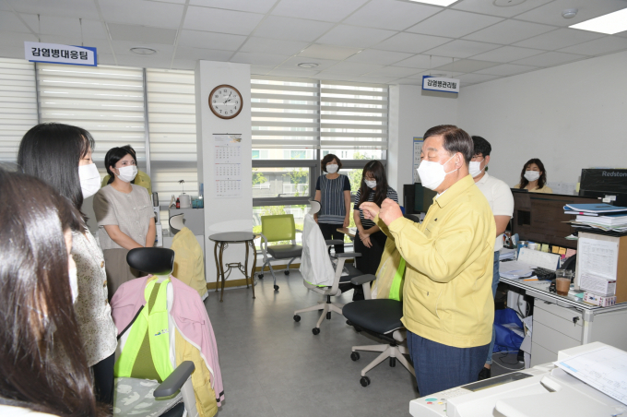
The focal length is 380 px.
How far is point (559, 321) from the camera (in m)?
2.330
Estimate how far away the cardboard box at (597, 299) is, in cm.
216.2
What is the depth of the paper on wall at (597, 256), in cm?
218.9
